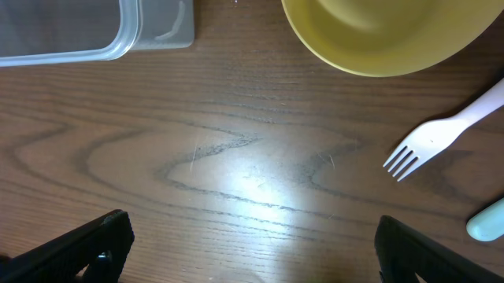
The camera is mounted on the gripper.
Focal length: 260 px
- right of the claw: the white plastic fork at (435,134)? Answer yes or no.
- yes
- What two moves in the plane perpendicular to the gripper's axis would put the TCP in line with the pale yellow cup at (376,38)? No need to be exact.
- 9 cm to the right, then 6 cm up
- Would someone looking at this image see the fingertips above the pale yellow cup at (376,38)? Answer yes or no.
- no
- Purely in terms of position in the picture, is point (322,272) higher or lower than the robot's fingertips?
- lower
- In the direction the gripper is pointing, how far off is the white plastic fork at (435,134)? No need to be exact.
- 10 cm
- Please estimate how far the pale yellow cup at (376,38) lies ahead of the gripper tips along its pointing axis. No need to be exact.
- 12 cm
